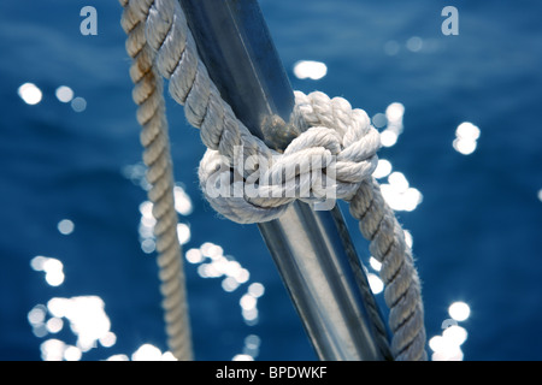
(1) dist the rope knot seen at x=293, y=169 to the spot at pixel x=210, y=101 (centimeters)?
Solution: about 4.3 centimeters
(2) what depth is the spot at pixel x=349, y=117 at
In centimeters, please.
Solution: about 39.6 centimeters
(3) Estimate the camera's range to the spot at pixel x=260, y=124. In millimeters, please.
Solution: about 355 millimeters
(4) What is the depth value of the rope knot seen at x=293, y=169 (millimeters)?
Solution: about 356 millimeters
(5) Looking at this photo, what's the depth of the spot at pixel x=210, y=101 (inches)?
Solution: about 13.2 inches
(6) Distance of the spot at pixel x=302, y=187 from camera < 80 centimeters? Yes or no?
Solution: yes
